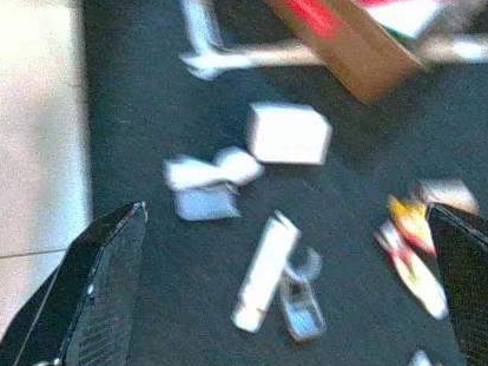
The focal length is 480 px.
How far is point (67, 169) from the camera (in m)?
0.721
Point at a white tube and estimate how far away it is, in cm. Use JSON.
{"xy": [278, 239], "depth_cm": 72.9}
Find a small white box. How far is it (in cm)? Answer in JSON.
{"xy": [287, 132], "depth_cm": 73.2}
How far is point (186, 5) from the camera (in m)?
0.800
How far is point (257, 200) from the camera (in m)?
0.762
